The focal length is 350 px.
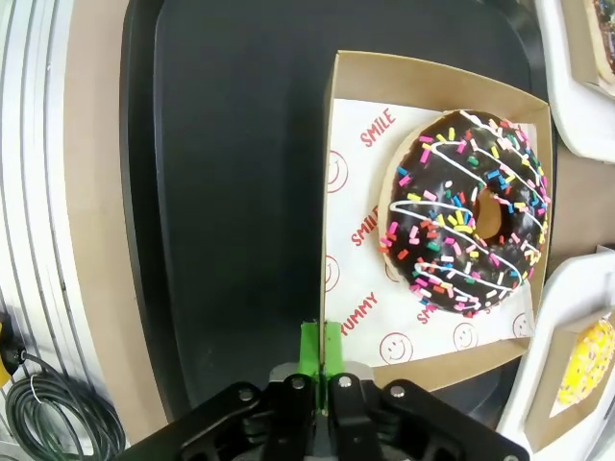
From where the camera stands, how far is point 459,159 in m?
0.127

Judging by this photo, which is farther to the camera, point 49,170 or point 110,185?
point 49,170

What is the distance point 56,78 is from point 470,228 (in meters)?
0.293

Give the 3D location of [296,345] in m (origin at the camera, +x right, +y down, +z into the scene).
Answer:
(-0.003, 0.054, 0.178)

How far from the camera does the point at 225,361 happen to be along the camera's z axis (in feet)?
0.579

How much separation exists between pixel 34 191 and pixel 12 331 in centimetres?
14.2

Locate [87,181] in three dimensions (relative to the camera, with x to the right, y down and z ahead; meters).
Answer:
(-0.108, -0.031, 0.153)

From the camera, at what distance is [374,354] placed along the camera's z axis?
0.540ft

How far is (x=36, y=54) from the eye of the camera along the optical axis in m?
0.194

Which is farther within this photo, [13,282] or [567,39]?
[13,282]

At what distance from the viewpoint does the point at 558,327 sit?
224mm

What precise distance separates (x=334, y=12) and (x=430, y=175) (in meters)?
0.095

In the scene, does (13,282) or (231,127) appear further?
(13,282)

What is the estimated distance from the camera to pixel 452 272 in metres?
0.134

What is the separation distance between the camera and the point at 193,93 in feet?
0.488

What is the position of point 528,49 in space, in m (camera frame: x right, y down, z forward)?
(0.136, -0.115, 0.156)

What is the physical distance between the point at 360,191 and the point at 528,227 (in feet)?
0.262

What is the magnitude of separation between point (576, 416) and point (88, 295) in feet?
1.426

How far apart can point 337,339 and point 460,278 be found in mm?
58

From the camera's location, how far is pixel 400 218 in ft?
0.437

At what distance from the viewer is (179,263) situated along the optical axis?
164 mm
